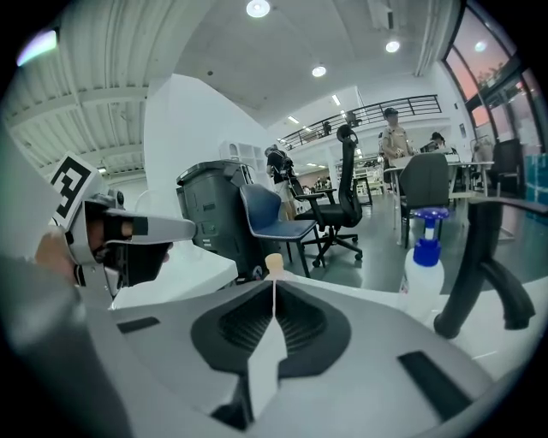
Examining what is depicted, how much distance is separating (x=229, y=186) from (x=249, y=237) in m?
0.411

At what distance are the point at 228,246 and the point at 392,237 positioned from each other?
164.5 centimetres

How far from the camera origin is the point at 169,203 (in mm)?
912

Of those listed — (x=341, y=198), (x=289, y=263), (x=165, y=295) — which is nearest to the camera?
(x=165, y=295)

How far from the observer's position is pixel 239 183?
967 millimetres

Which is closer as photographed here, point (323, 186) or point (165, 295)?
point (165, 295)

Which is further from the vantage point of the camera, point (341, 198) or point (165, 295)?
point (341, 198)

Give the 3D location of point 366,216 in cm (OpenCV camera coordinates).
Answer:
(165.8, 0.5, 200.9)

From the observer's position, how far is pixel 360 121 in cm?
356.9

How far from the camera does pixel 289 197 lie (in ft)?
7.247

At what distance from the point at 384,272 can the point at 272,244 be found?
99.2 cm

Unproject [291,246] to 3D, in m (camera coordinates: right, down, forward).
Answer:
(0.212, 0.368, 1.530)

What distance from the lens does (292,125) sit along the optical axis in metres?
5.650

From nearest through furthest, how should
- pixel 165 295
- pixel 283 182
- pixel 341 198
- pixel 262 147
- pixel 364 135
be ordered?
pixel 165 295
pixel 341 198
pixel 283 182
pixel 262 147
pixel 364 135

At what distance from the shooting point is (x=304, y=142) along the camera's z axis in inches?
206.22

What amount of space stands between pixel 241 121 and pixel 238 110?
0.308 meters

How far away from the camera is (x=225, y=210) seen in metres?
0.870

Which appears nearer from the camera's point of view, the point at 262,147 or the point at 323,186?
the point at 262,147

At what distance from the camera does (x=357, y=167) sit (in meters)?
4.124

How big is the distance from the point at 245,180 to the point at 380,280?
1251 millimetres

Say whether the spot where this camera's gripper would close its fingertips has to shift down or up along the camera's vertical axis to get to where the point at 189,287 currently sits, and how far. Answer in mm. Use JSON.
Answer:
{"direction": "down", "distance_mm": 142}

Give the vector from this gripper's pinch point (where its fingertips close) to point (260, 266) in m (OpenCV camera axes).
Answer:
(-0.105, 0.369, 0.934)

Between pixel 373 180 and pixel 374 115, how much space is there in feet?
8.224

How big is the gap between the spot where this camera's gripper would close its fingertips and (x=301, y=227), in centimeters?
76.0

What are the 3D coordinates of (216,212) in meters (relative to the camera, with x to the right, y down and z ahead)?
(-0.408, -0.028, 0.861)

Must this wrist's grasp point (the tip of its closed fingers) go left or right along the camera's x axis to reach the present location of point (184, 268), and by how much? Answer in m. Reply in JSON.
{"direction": "left", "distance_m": 0.343}

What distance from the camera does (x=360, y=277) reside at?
76.0 cm
